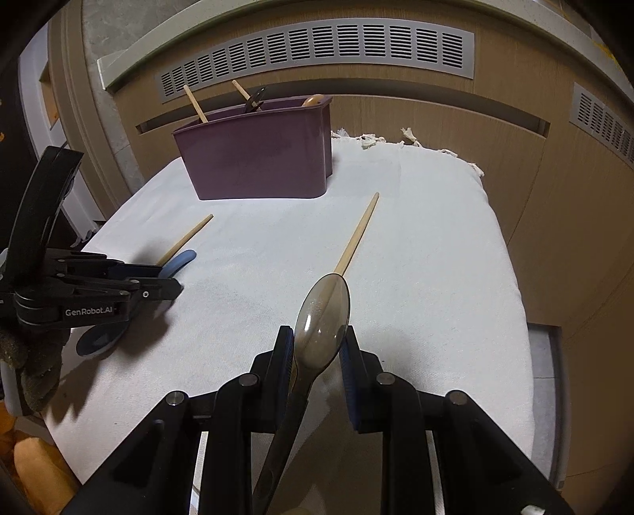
**Question:** i need the depth for the point at x=224, y=135
[cm] Roughly is fine.
**Answer:** 22 cm

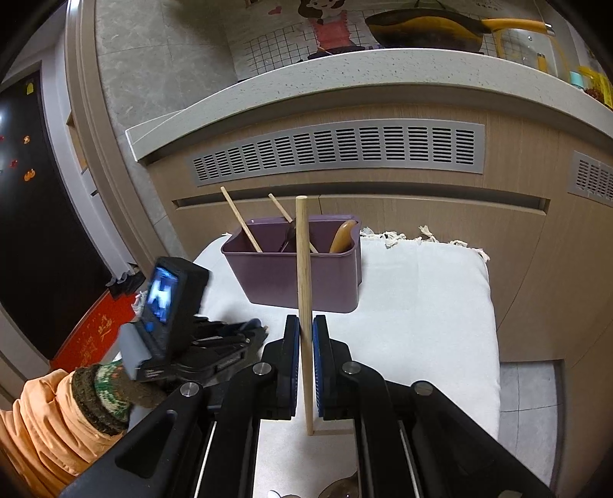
**Question:** i need the depth for the point at x=187, y=204
[cm] Roughly is fine.
**Answer:** 59 cm

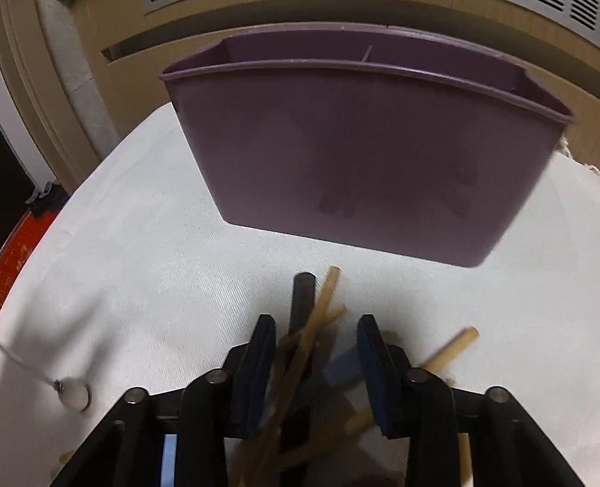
**Question:** i need the depth for the point at x=147, y=297
[cm] Roughly is fine.
**Answer:** 15 cm

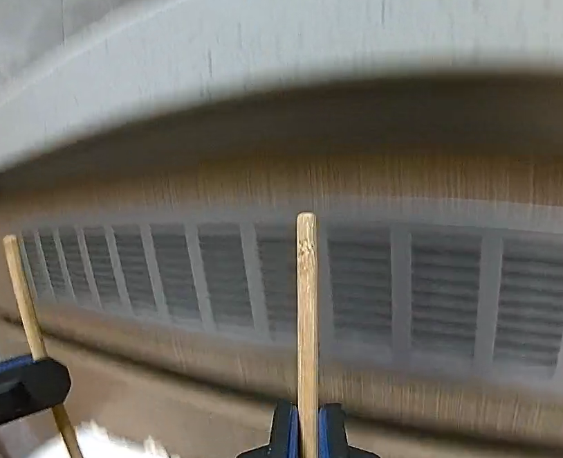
**Question:** i need the depth for the point at x=469, y=370
[cm] Roughly is fine.
**Answer:** 18 cm

